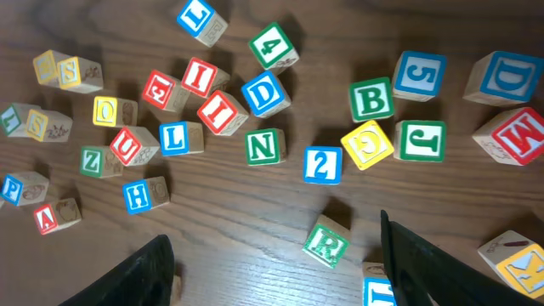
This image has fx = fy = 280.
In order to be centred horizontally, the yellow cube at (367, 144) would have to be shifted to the left.
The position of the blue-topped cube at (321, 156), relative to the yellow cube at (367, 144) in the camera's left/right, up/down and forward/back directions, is 3.4 cm left, 0.9 cm down and 1.0 cm forward.
